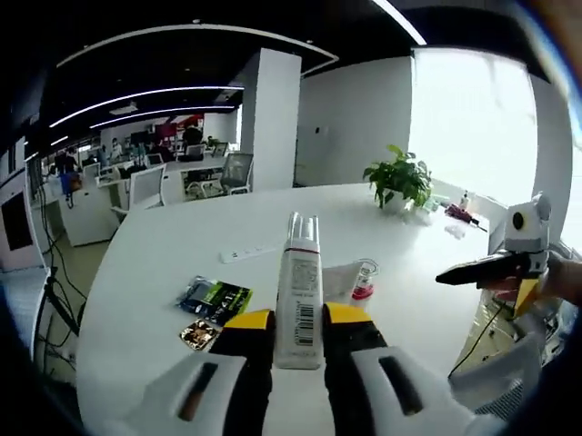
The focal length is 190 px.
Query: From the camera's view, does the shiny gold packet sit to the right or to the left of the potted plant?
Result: left
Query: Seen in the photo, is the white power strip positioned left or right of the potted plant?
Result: left
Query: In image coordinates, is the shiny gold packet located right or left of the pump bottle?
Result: left
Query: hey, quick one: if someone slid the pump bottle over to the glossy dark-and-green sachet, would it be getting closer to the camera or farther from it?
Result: farther
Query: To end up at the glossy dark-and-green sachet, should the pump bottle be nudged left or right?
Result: left
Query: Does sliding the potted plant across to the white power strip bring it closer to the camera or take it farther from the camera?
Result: closer
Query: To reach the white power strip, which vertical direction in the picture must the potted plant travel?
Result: down
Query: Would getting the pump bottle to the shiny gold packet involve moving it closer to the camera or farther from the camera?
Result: farther
